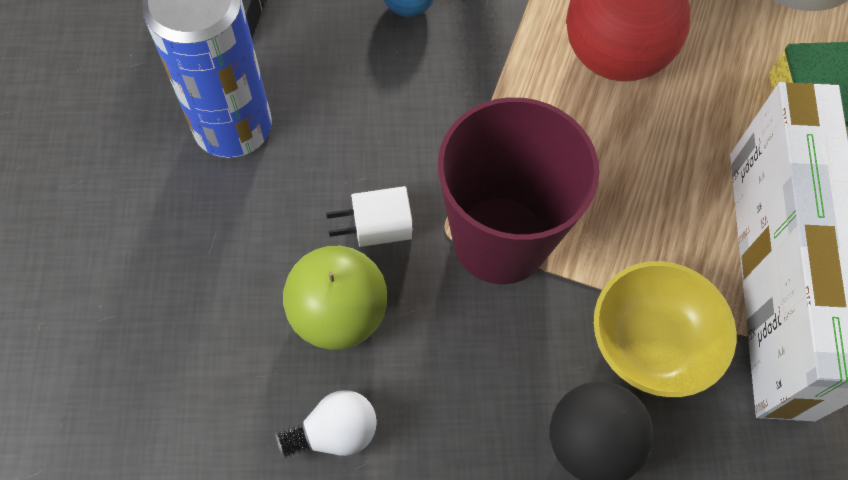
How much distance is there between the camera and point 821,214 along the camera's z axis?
48.9 centimetres

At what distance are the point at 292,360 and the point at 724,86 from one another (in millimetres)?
351

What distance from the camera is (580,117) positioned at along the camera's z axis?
24.17 inches

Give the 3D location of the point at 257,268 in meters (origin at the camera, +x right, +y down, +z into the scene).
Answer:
(-0.105, 0.018, 0.566)

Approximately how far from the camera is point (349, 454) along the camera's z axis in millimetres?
502

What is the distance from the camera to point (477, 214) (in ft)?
1.90

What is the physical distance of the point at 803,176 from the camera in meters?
0.50

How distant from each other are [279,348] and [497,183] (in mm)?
170

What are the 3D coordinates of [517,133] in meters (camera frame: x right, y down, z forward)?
(0.055, -0.062, 0.525)

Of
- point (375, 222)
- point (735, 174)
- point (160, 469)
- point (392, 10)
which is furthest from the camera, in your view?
point (392, 10)

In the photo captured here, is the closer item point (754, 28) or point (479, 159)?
point (479, 159)

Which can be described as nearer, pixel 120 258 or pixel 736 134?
pixel 120 258

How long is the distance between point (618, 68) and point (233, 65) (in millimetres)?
247

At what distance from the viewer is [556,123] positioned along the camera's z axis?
506mm

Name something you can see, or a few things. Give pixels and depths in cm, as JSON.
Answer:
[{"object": "cup", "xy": [514, 185], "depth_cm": 56.9}, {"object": "bowl", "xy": [665, 329], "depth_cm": 54.9}]

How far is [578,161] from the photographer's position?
0.51m

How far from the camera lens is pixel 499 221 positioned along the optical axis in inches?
22.69

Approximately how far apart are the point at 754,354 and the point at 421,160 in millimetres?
242
